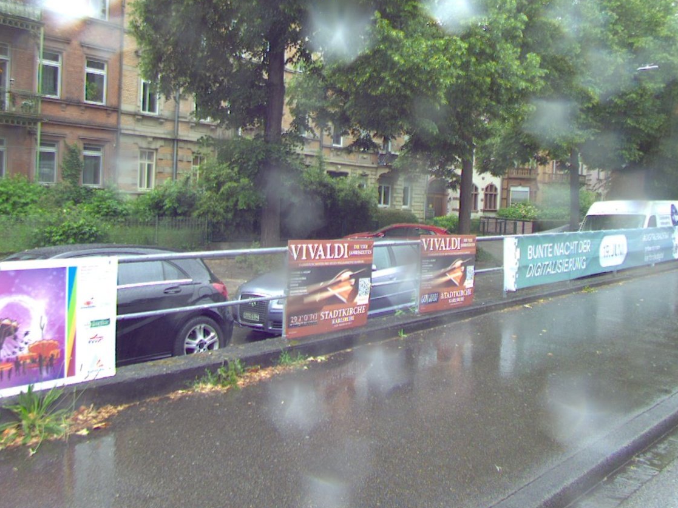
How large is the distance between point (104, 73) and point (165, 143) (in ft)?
14.0

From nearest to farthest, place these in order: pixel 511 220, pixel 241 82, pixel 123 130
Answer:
pixel 241 82, pixel 123 130, pixel 511 220

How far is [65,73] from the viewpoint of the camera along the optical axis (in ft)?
78.9

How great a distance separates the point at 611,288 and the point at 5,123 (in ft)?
72.8

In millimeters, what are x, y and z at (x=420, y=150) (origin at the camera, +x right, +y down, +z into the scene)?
(3705, -4589, 28024)

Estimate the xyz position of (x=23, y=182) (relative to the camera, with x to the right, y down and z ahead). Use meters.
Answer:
(-11.81, -2.55, 21.33)

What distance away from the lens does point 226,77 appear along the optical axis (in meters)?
18.6

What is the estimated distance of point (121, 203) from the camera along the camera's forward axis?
23184 millimetres

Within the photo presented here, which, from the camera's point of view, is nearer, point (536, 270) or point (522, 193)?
point (536, 270)

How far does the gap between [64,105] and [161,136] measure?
488 cm

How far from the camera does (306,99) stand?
2278cm

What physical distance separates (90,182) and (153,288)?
2230 centimetres

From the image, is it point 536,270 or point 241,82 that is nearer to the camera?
point 536,270

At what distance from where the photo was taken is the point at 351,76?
12.4 m

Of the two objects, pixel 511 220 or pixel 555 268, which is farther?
pixel 511 220

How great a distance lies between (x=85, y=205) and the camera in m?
22.9

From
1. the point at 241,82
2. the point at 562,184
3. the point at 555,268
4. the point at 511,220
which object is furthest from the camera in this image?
the point at 562,184

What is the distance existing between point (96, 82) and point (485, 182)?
1333 inches

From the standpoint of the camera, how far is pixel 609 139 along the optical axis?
1157 inches

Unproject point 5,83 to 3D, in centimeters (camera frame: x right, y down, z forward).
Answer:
(-1341, -653, 2253)

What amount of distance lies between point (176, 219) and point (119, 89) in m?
7.69

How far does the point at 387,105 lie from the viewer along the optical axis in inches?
484

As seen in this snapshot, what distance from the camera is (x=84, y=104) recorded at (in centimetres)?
2477
